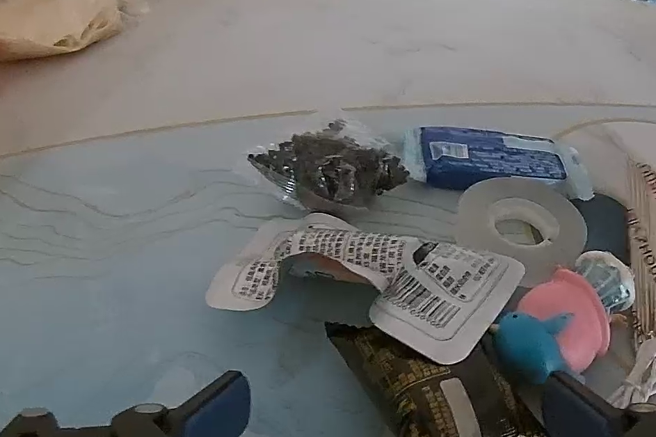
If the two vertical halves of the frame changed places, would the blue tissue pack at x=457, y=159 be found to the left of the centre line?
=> Yes.
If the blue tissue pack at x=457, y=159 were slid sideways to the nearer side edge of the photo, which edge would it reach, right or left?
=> Right.
